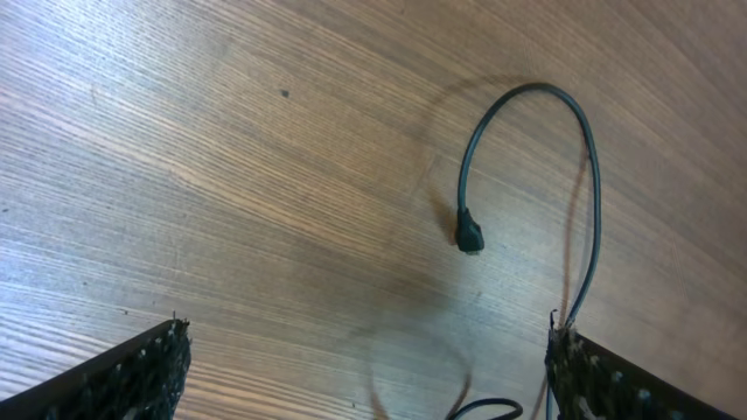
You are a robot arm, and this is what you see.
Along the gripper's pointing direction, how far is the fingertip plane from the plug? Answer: Around 0.205m
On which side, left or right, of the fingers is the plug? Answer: Right
